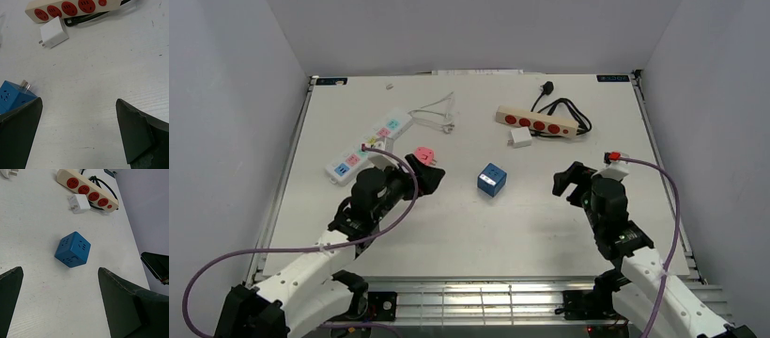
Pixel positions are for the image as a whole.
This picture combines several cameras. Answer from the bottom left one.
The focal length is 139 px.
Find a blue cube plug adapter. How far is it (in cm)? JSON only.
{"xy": [73, 250], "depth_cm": 30.7}
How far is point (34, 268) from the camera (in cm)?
30.1
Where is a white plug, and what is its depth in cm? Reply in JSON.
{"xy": [79, 203], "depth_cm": 41.5}
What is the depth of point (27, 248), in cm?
30.3
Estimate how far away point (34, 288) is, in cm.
29.0
